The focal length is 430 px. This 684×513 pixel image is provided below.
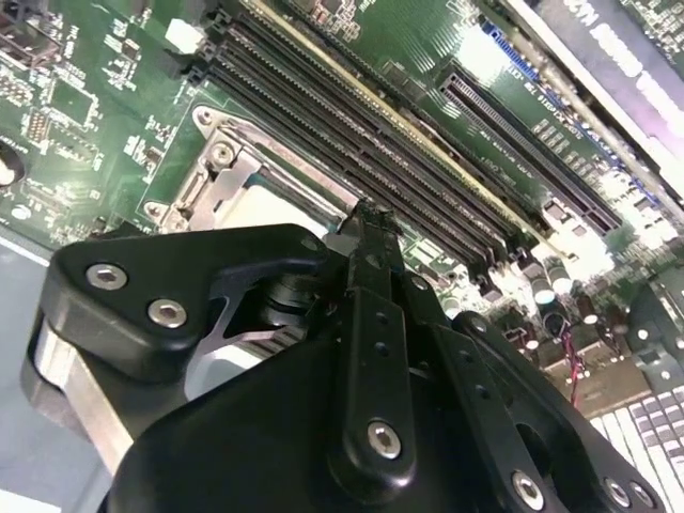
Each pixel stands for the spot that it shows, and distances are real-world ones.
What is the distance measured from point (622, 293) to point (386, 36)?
154 mm

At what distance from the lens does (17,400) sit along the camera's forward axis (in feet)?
0.571

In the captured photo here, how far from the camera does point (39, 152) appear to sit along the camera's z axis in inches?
7.07

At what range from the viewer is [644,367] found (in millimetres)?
182

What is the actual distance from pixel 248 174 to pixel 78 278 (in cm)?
10.4

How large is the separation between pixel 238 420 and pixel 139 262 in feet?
0.115

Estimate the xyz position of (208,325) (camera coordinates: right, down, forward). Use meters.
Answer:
(-0.029, 0.015, 0.093)

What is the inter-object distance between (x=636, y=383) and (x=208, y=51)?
0.216 metres

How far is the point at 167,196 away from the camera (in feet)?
0.611

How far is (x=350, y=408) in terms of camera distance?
6.5 cm

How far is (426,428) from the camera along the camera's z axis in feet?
0.252

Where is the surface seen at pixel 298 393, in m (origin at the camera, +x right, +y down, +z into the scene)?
(-0.007, 0.024, 0.072)

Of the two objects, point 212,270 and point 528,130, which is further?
point 528,130

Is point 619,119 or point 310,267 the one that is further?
point 310,267

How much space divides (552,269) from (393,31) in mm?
121

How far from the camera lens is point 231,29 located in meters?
0.134

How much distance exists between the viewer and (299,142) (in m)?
0.159

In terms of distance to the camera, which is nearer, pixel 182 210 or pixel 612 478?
pixel 612 478

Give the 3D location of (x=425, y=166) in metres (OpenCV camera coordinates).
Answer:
(0.032, -0.033, 0.159)

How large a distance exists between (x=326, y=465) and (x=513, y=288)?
13.4 cm

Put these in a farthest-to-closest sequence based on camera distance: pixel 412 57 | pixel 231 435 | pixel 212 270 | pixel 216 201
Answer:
1. pixel 216 201
2. pixel 412 57
3. pixel 212 270
4. pixel 231 435

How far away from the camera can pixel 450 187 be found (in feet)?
0.539

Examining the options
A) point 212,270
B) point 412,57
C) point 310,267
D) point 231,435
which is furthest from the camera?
point 412,57
